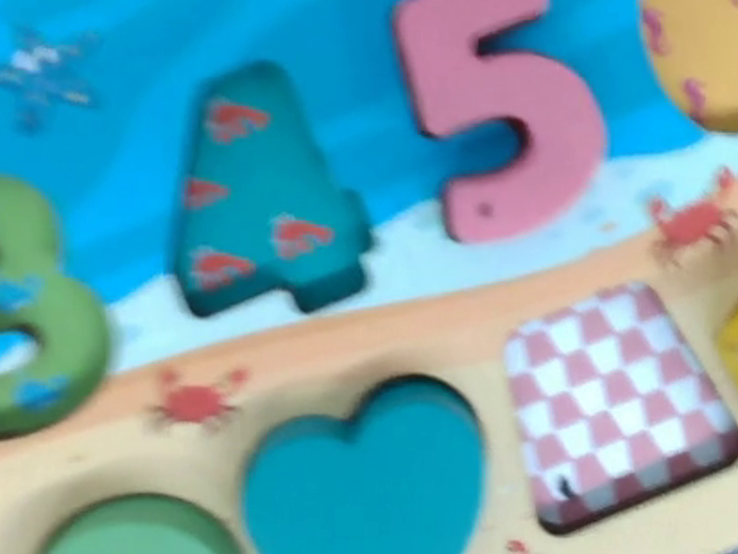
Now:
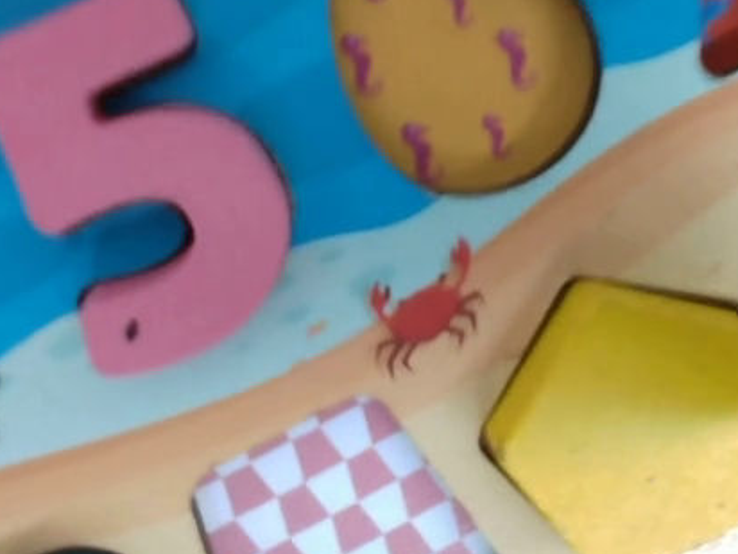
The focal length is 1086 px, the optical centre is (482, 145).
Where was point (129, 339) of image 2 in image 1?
[483, 216]
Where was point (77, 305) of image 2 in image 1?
[437, 193]
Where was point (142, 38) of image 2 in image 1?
[513, 0]
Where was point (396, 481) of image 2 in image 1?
[654, 354]
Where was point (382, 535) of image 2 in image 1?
[640, 396]
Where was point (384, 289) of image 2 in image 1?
[662, 201]
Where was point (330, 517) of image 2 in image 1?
[601, 376]
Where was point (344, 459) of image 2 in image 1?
[615, 333]
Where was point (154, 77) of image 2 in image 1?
[512, 31]
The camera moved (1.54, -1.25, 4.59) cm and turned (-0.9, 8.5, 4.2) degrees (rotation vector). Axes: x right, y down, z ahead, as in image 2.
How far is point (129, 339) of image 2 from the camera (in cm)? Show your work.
Same point in image 1: (483, 216)
Lens distortion: small
Corrected for the turn = (483, 216) rotated by (0.9, -8.5, -4.2) degrees = (326, 205)
Shift in x = 326 - 129 = 197 px
Pixels from centre = 326 - 482 = -156 px
Depth = (focal length × move right - pixels from centre × move ahead) / shift = (1086 × 1.54 - (-156) × 4.59) / 197 = (1672.44 - (-716.04)) / 197 = 2388.48 / 197 = 12.1 cm
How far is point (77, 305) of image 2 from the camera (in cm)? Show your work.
Same point in image 1: (437, 193)
Lens distortion: small
Corrected for the turn = (437, 193) rotated by (0.9, -8.5, -4.2) degrees = (277, 186)
Shift in x = 277 - 77 = 200 px
Pixels from centre = 277 - 482 = -205 px
Depth = (focal length × move right - pixels from centre × move ahead) / shift = (1086 × 1.54 - (-205) × 4.59) / 200 = (1672.44 - (-940.95)) / 200 = 2613.39 / 200 = 13.1 cm
